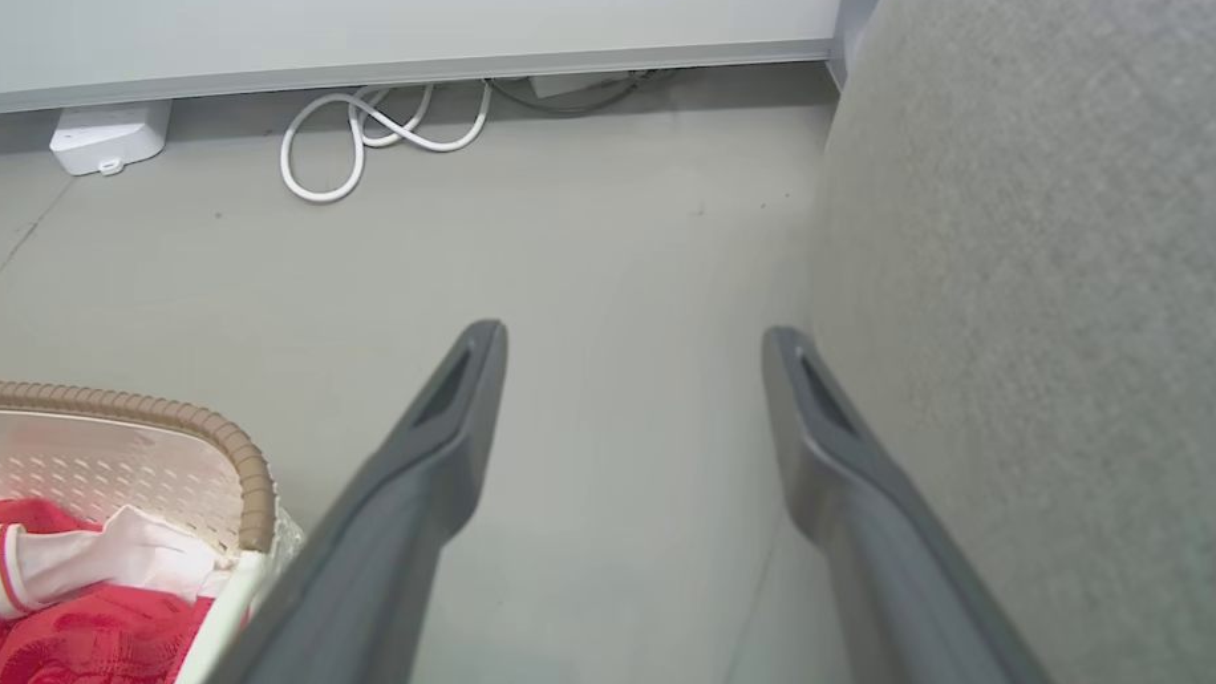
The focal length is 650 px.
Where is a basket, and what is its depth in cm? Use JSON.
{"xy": [194, 421], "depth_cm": 26.1}
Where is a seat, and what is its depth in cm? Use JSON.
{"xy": [1190, 237], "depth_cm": 10.7}
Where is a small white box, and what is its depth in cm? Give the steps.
Pixel: (105, 136)
Endpoints: (49, 145), (163, 135)
Span in the image = √((163 − 49)² + (145 − 135)²) = 114 px
Actual span ≈ 10.3 cm
Distance = focal length × actual span ÷ span in the image = 650 × 10.3 ÷ 114 = 58.7 cm
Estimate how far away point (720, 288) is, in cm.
49.7
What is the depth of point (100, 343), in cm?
48.9
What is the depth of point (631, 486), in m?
0.404
